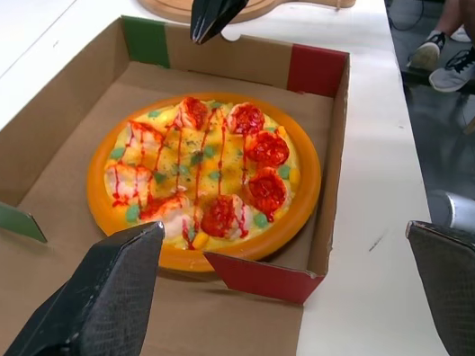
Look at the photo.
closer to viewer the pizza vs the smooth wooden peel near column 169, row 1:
The pizza
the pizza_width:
14 cm
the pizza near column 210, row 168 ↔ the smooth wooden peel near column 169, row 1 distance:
28 cm
